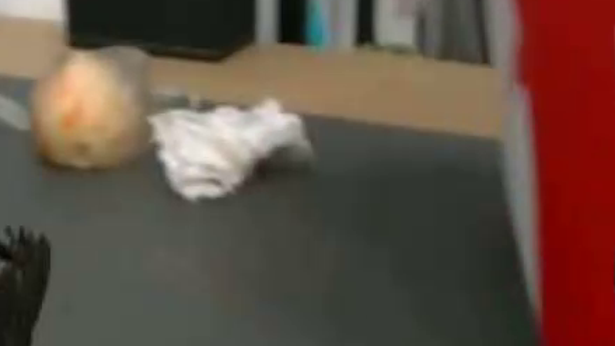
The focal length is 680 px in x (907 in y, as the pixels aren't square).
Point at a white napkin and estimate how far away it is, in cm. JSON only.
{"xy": [209, 151], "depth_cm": 45.1}
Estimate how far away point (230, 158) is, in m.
0.454
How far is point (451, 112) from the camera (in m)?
0.607
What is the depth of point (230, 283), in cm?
36.3
